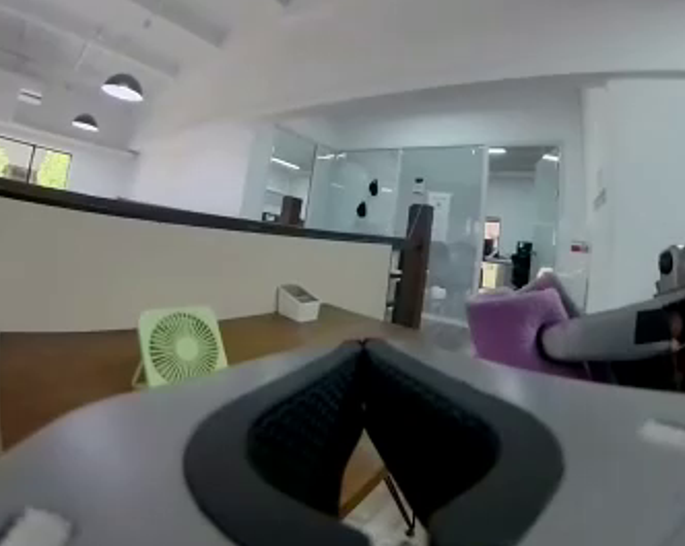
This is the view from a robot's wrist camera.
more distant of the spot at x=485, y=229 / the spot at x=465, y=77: The spot at x=485, y=229
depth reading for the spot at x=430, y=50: 1.99 meters
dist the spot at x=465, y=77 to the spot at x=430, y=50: 0.43 meters
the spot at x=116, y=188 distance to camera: 4.87 meters
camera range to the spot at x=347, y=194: 4.83 meters
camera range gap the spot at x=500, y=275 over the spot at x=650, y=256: 2.51 meters
